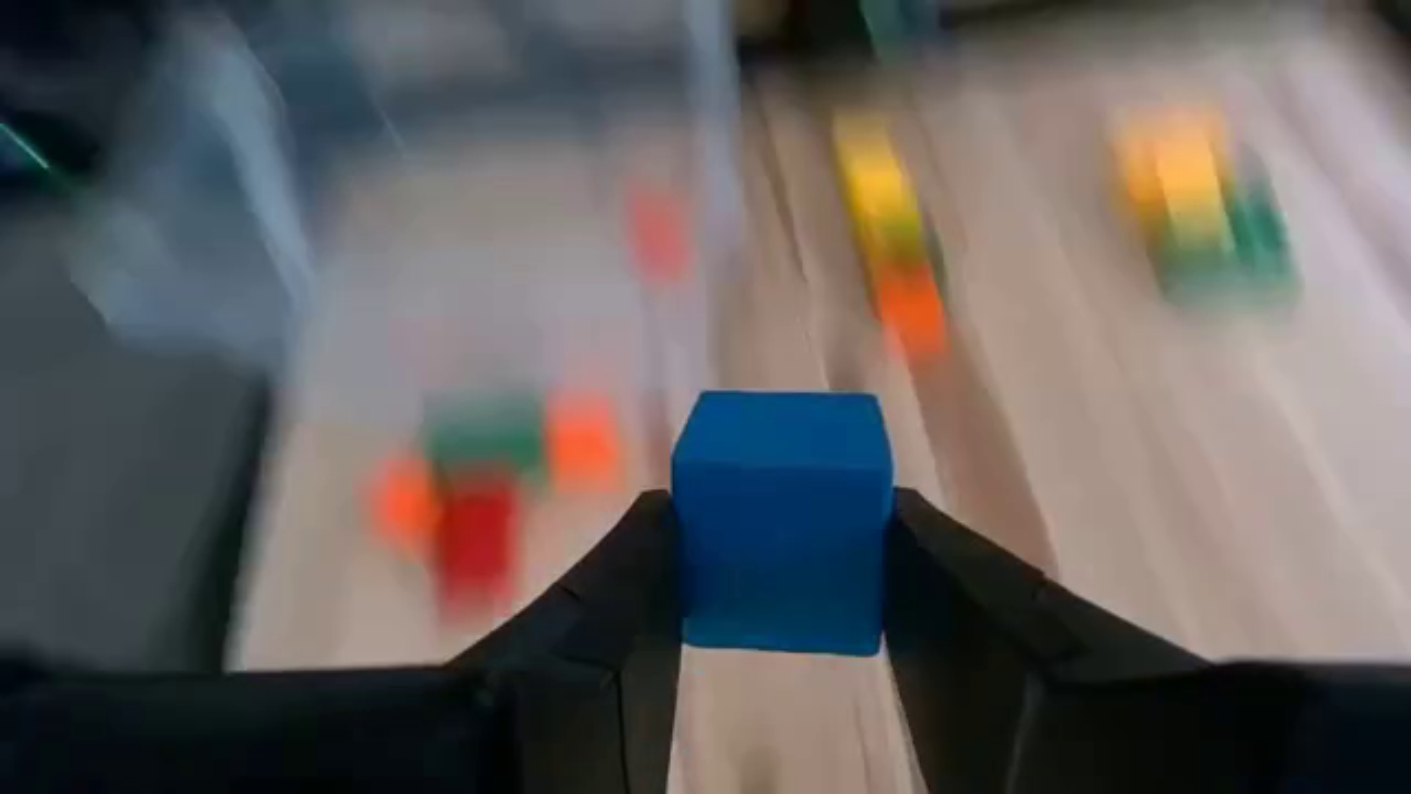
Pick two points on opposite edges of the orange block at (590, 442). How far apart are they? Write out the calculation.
Real size ≈ 4.0 cm
Edge pixels: (547, 442), (620, 442)
Apparent size = 620 - 547 = 73 px
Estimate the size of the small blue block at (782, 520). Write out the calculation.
Real size ≈ 3.8 cm
Edge pixels: (782, 393), (782, 649)
Apparent size = 649 - 393 = 256 px
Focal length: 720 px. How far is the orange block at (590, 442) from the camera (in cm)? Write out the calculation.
Depth = focal length · real size / apparent size = 720 · 4.0 / 73 = 39.5 cm
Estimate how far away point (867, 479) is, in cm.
9.2
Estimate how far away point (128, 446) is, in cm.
40.6
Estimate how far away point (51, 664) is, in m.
0.351
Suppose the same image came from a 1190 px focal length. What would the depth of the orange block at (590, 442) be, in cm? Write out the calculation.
Depth = focal length · real size / apparent size = 1190 · 4.0 / 73 = 65.2 cm
